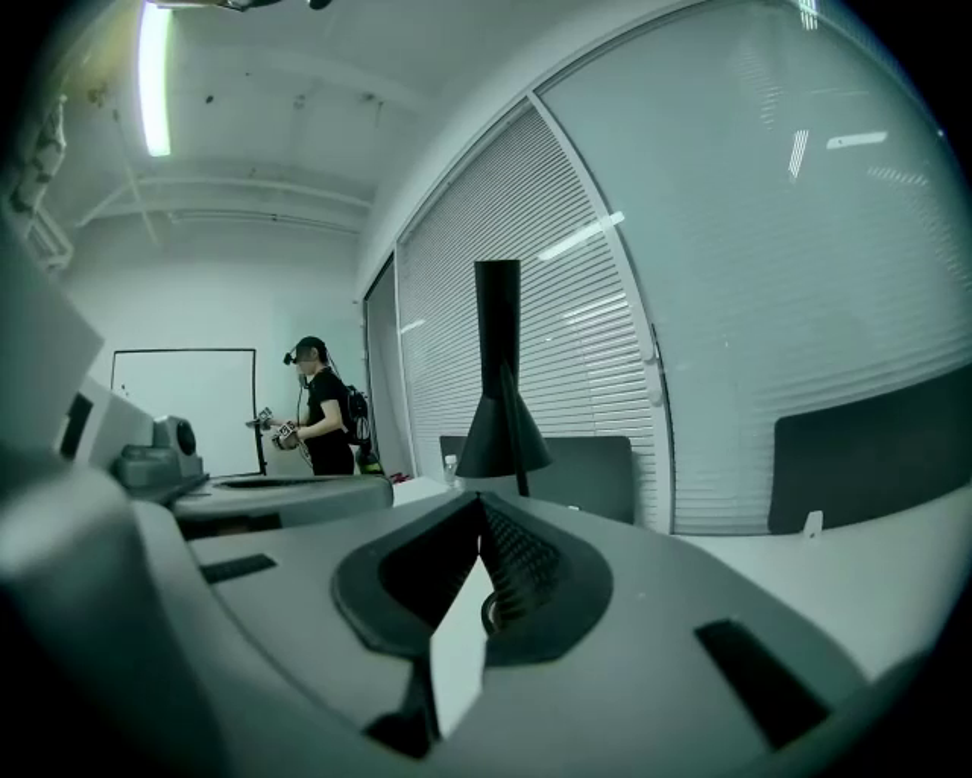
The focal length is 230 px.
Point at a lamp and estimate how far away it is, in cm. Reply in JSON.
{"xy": [504, 444], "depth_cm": 25.1}
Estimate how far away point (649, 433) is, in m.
0.461
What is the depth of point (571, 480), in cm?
57.1
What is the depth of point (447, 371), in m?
1.021
